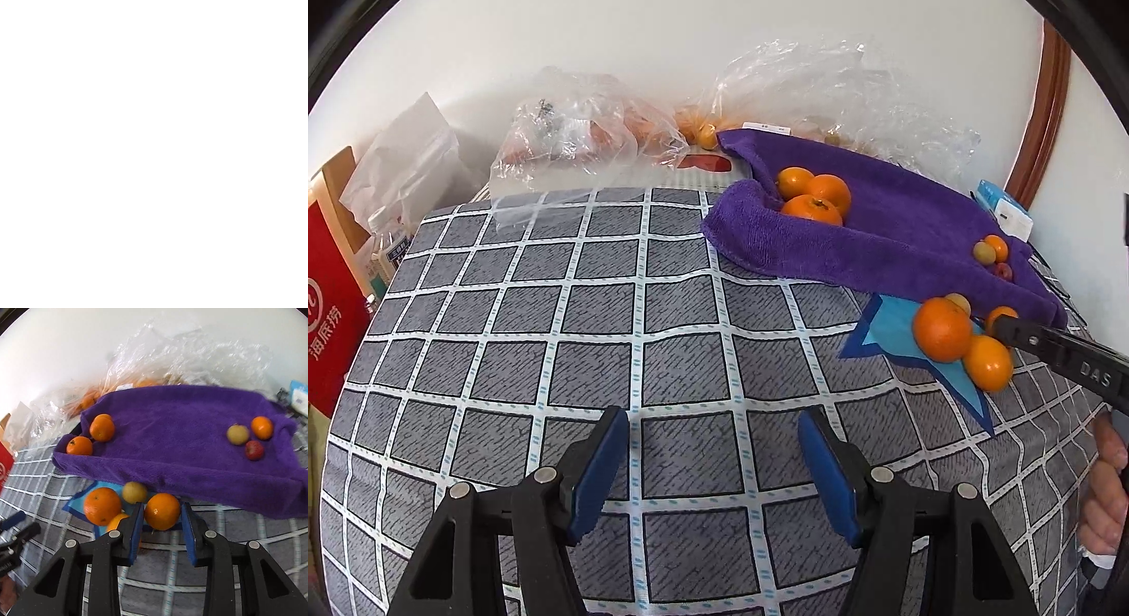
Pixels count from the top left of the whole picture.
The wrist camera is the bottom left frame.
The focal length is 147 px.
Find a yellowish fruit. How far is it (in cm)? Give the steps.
Location: (133, 492)
Opposite edges: (122, 491), (147, 495)
Apparent size = sqrt((147 - 122)^2 + (495 - 491)^2) = 25 px
Actual size ≈ 2.5 cm
Distance = focal length * actual size / apparent size = 147 * 2.5 / 25 = 14.7 cm
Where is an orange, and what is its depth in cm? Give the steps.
Location: (163, 511)
Opposite edges: (148, 525), (176, 497)
Apparent size = sqrt((176 - 148)^2 + (525 - 497)^2) = 40 px
Actual size ≈ 2.9 cm
Distance = focal length * actual size / apparent size = 147 * 2.9 / 40 = 10.7 cm
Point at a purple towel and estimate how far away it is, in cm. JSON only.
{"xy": [183, 440], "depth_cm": 19.1}
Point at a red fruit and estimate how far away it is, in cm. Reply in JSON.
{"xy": [253, 450], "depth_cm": 14.3}
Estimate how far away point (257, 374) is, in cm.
24.2
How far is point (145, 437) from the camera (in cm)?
20.9
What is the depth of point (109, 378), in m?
0.321
